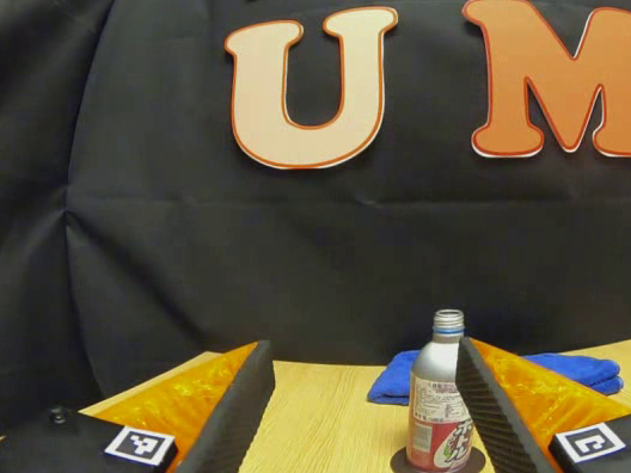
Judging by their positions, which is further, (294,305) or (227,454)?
(294,305)

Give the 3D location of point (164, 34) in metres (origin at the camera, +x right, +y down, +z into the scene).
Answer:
(-0.365, -0.509, 0.719)

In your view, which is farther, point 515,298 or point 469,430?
point 515,298

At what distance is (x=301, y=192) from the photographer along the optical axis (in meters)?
0.682

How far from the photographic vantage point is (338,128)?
645 mm

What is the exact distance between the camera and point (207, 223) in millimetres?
741

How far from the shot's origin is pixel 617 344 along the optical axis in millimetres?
593

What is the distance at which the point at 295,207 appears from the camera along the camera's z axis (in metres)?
0.689

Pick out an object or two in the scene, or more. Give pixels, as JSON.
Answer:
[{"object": "silver water bottle", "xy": [440, 401]}]

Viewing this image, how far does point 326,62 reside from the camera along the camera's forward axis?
2.120 ft

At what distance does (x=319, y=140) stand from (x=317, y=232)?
18.7 cm

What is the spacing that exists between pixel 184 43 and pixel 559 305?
97.9cm

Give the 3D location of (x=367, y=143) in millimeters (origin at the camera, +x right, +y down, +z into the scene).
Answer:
(88, -179, 633)

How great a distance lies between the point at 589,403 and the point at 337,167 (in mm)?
612

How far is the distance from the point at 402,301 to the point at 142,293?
0.550 meters

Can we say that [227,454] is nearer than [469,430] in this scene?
Yes

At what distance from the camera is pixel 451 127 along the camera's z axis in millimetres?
593

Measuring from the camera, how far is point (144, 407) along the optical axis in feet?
0.317
